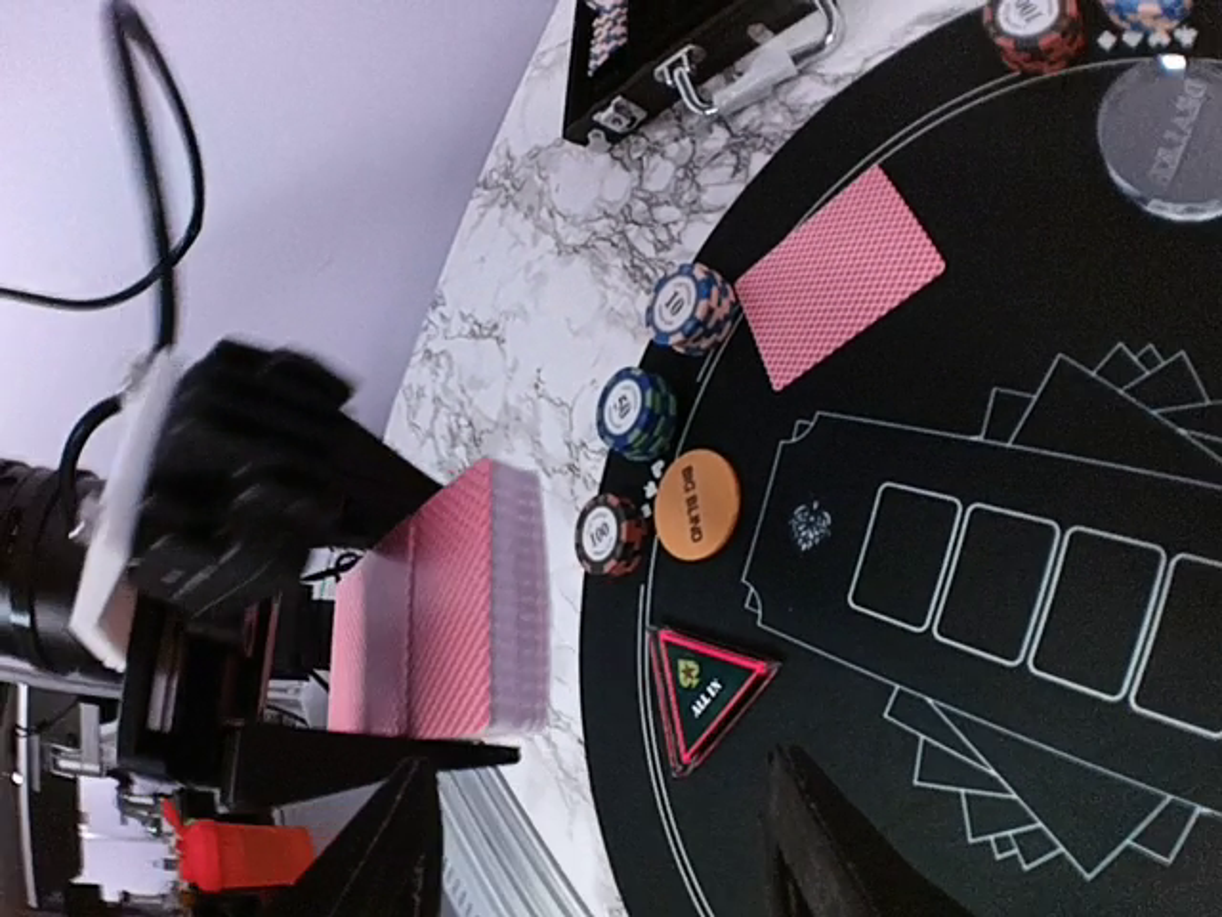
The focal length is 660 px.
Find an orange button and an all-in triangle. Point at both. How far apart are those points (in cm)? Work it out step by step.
Orange button: at (697, 505), depth ≈ 28.5 cm
All-in triangle: at (711, 682), depth ≈ 25.6 cm
Gap in the image plane ≈ 7.1 cm
Depth gap = 28.5 - 25.6 = 2.9 cm
Distance = √(gap in the image plane² + depth gap²) = √(7.1² + 2.9²) = 7.7 cm
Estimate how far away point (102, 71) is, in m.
0.406
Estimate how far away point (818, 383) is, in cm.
25.1
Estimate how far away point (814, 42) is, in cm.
27.0
